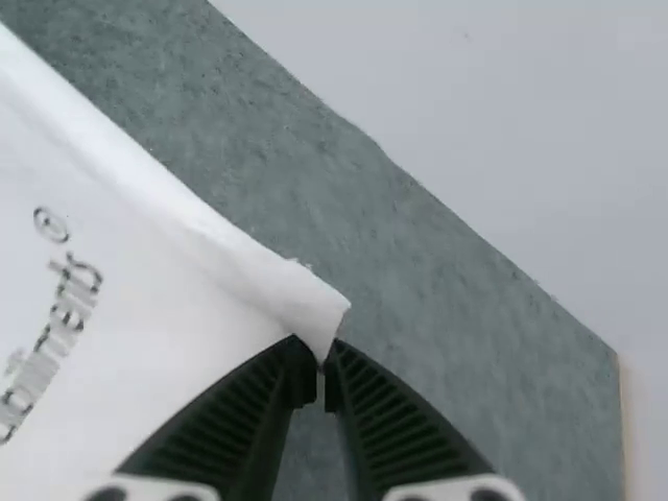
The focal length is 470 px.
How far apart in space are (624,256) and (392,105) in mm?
243

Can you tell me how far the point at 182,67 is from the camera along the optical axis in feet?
1.08

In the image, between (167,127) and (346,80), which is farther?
(346,80)

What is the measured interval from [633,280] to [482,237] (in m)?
0.14

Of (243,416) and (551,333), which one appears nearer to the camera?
(243,416)

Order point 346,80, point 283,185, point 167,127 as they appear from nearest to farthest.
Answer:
point 167,127, point 283,185, point 346,80

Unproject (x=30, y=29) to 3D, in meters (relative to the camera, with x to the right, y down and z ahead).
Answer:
(-0.185, -0.130, 0.275)

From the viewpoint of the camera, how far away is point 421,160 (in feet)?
1.46

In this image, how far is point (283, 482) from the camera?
10.75 inches

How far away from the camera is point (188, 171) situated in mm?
306

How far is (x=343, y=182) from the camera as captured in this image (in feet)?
1.26

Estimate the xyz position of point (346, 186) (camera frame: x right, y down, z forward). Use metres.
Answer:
(0.001, -0.053, 0.385)

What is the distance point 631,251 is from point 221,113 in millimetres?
357

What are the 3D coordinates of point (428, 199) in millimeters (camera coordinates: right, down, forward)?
(79, -48, 441)

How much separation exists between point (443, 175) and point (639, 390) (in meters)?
0.28

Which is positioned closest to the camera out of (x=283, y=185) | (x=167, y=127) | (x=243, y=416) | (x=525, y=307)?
(x=243, y=416)

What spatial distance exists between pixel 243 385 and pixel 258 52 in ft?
1.11

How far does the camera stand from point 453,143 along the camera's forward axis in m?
0.42

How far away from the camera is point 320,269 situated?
34.0 cm

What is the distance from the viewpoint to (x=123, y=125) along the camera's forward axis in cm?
29.0

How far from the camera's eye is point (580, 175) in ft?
1.28

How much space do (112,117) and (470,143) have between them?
0.29 metres

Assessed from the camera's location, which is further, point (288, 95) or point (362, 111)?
point (362, 111)
